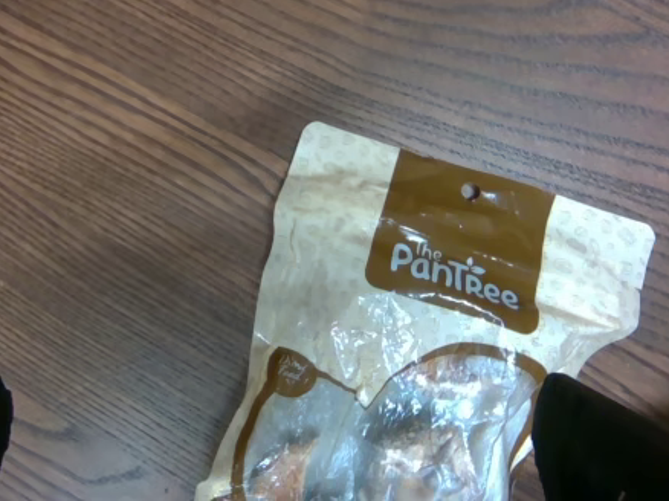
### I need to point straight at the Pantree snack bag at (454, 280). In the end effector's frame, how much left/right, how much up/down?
Move 7.6 centimetres to the right and 3.4 centimetres down.

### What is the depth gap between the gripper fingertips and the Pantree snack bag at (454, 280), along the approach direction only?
Looks like 9.8 centimetres.

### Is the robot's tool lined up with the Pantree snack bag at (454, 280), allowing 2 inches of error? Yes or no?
no

